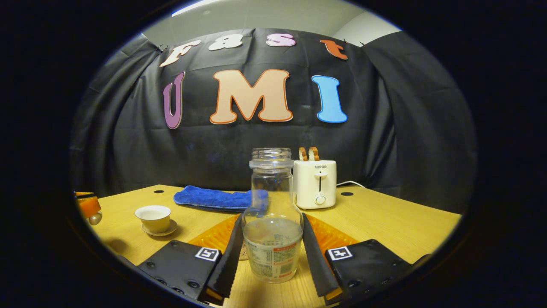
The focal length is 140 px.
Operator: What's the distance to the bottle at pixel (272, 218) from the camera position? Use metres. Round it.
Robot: 0.11 metres.
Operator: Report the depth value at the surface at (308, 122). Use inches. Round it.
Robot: 24 inches.
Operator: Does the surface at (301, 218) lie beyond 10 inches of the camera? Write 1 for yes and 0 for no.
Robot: 0
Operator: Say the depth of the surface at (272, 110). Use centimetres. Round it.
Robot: 60 centimetres.
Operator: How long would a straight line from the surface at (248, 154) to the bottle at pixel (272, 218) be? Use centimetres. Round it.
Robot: 53 centimetres.
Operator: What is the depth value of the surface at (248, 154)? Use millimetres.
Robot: 622 millimetres.
